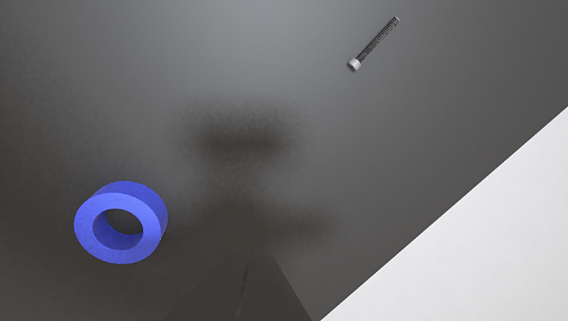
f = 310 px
I need the distance between the fingertips and the surface at (44, 205).
Answer:
My estimate: 19.4 centimeters.
Tell me which is closer to the gripper: the bolt or the surface at (311, 158).
Answer:
Closer one's the surface at (311, 158).
How much further along its pointing direction must the tool tip go to reach the level of the roll of tape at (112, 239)?
Answer:
10.6 centimeters or so.
The surface at (453, 157): still ahead of the fingertips after they advance 6 centimeters in the direction they face?
Answer:
yep
